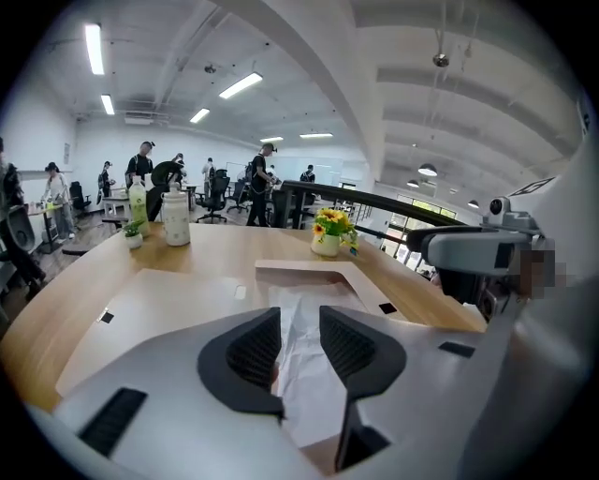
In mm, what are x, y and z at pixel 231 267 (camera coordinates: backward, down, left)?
(-329, 72, 173)

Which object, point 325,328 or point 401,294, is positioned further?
point 401,294

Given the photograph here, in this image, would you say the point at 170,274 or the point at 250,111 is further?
the point at 250,111

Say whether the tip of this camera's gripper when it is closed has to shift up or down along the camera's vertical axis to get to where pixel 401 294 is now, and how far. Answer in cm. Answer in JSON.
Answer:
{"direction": "down", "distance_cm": 10.4}

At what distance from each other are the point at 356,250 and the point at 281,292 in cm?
32.0

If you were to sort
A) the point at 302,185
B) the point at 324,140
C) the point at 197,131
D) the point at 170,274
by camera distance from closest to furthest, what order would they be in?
the point at 170,274 < the point at 302,185 < the point at 197,131 < the point at 324,140

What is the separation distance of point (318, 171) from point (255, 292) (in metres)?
5.394

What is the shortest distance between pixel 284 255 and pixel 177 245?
0.337 metres

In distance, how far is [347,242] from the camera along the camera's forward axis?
0.468m

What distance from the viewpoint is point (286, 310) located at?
0.234 m

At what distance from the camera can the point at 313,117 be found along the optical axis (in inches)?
143.96

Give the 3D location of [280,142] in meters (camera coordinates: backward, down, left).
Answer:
(-5.256, -4.040, 0.867)

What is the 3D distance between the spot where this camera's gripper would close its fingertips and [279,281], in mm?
201

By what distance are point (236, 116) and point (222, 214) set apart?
3.634 meters

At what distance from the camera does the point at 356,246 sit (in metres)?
0.489

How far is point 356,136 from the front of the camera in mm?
2283

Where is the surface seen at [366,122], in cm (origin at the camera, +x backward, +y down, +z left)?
(-208.3, -220.5, -123.7)

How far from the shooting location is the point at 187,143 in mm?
3285

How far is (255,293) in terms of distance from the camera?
0.265 meters

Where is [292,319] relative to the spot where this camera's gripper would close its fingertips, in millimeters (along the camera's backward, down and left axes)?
(-107, 80, 22)

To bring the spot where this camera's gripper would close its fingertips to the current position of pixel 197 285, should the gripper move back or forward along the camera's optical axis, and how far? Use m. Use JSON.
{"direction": "forward", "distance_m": 0.134}

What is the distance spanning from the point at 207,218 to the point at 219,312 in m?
3.399

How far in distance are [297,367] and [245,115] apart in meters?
5.994

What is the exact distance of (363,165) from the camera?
14.874ft

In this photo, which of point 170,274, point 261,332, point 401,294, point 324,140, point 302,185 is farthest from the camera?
point 324,140

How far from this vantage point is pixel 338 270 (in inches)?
11.71
